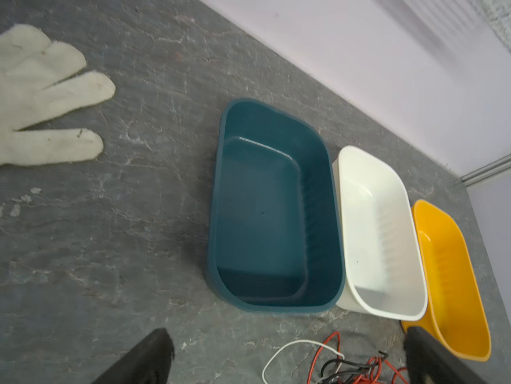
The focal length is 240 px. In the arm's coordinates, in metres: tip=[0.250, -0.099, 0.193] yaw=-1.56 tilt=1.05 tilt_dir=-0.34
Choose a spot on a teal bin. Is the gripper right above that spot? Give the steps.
Teal bin: at (275, 236)
Going straight down, the gripper lands at: (182, 344)
Offset right in the picture ≈ 0.097 m
Offset up in the picture ≈ 0.122 m
Picture right, in the arm's axes = (cos(yaw), sin(yaw)) = (cos(-1.56), sin(-1.56)) = (0.011, -1.000)
Picture up, in the arm's axes = (-sin(yaw), cos(yaw)) = (1.000, 0.011)
Move = offset right × picture right + offset up × picture up = 0.097 × (0.011, -1.000) + 0.122 × (1.000, 0.011) = (0.123, -0.096) m
Goal = tip + move = (0.250, -0.099) + (0.123, -0.096) = (0.373, -0.195) m
Distance to move = √(0.123² + (-0.096)²) = 0.156 m
Lined up (within 0.02 m)? 0.156 ≥ 0.02, so no
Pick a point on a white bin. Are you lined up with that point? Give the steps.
White bin: at (385, 291)
Going straight down, the gripper lands at: (182, 344)
Offset right in the picture ≈ 0.306 m
Offset up in the picture ≈ 0.072 m
Picture right, in the arm's axes = (cos(yaw), sin(yaw)) = (cos(-1.56), sin(-1.56)) = (0.011, -1.000)
Picture up, in the arm's axes = (-sin(yaw), cos(yaw)) = (1.000, 0.011)
Move = offset right × picture right + offset up × picture up = 0.306 × (0.011, -1.000) + 0.072 × (1.000, 0.011) = (0.075, -0.305) m
Goal = tip + move = (0.250, -0.099) + (0.075, -0.305) = (0.325, -0.404) m
Distance to move = √(0.075² + (-0.305)²) = 0.314 m
Lined up (within 0.02 m)? 0.314 ≥ 0.02, so no
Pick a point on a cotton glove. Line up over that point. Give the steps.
Cotton glove: at (5, 91)
Going straight down, the gripper lands at: (182, 344)
Offset right in the picture ≈ -0.200 m
Offset up in the picture ≈ 0.200 m
Picture right, in the arm's axes = (cos(yaw), sin(yaw)) = (cos(-1.56), sin(-1.56)) = (0.011, -1.000)
Picture up, in the arm's axes = (-sin(yaw), cos(yaw)) = (1.000, 0.011)
Move = offset right × picture right + offset up × picture up = -0.200 × (0.011, -1.000) + 0.200 × (1.000, 0.011) = (0.198, 0.202) m
Goal = tip + move = (0.250, -0.099) + (0.198, 0.202) = (0.448, 0.103) m
Distance to move = √(0.198² + 0.202²) = 0.283 m
Lined up to begin with (within 0.02 m)? 0.283 ≥ 0.02, so no
